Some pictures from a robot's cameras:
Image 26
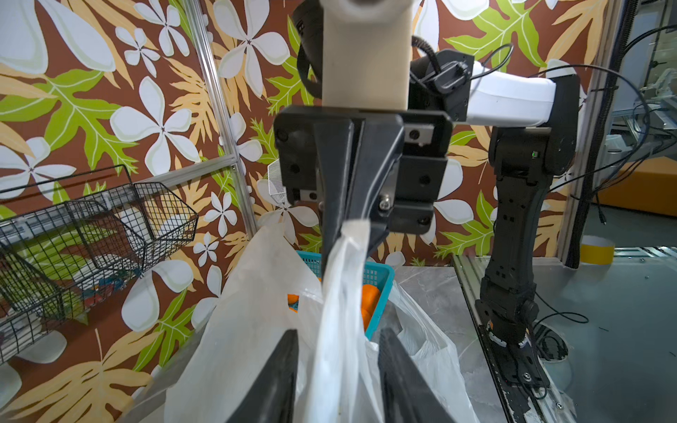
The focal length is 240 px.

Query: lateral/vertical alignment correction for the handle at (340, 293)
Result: That's 0.0 inches to the right and 1.2 inches up.
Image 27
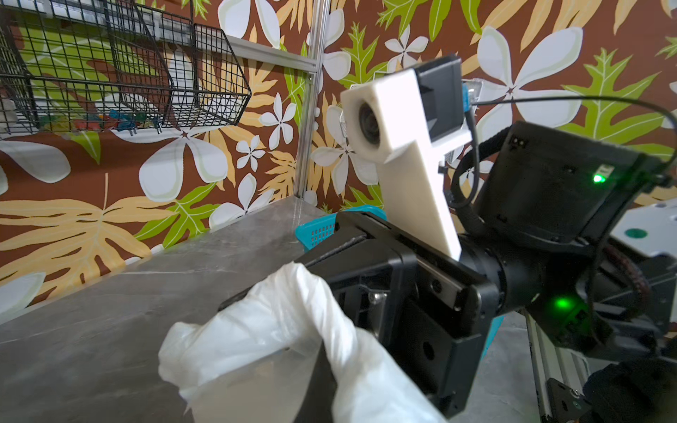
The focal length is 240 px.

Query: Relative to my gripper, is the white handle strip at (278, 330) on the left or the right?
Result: I'm going with left.
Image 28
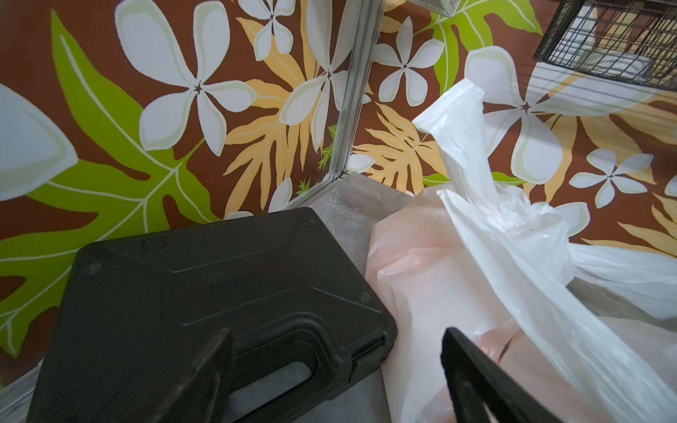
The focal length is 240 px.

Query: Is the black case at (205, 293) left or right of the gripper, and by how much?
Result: Roughly 4.2 inches to the left.
